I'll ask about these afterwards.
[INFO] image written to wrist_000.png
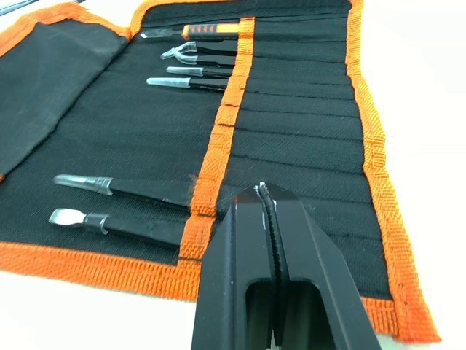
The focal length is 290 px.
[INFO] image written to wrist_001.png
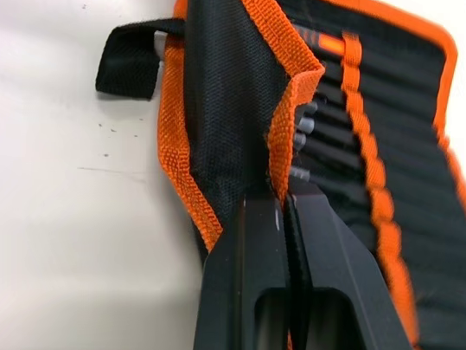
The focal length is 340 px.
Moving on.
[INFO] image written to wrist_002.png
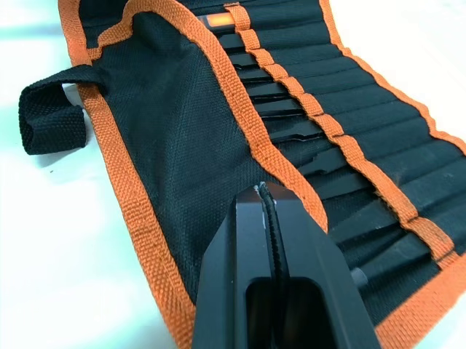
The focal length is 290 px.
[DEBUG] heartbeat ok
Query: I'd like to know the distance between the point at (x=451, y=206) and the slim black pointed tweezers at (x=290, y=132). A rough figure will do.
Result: About 74mm, straight-line.
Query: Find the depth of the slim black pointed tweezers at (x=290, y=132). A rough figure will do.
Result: Estimated at 133mm.
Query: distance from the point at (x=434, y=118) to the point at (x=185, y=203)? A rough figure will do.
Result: It comes to 151mm.
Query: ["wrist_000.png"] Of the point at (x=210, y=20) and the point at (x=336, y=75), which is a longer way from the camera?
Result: I'd go with the point at (x=210, y=20).
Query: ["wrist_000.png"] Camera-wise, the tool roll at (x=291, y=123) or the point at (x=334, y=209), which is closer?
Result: The point at (x=334, y=209) is nearer the lens.
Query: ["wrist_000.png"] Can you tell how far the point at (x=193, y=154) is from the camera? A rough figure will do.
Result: The point at (x=193, y=154) sits about 130mm away.
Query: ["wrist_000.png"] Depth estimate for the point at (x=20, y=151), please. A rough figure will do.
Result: About 136mm.
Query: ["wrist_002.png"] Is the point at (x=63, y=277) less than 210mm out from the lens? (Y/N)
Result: Y
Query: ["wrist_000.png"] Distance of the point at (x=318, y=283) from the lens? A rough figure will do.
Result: It's about 56mm away.
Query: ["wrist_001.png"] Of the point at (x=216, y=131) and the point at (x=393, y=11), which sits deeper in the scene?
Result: The farther one is the point at (x=393, y=11).
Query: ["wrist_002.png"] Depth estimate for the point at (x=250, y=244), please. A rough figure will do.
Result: The camera is 64mm from the point at (x=250, y=244).
